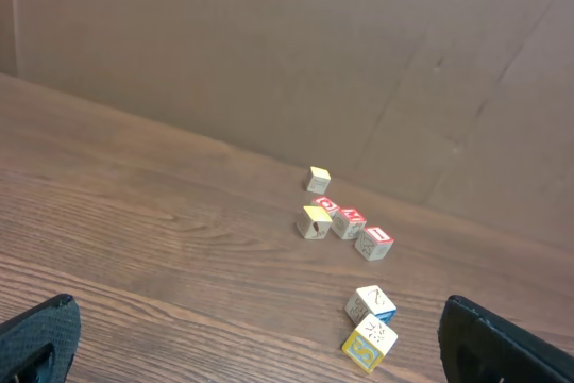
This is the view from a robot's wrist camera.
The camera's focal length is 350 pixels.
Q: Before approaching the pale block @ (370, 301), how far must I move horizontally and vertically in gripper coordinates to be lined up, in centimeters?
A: right: 11.0 cm, then down: 16.3 cm
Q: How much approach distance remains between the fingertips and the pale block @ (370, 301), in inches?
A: 6.9 in
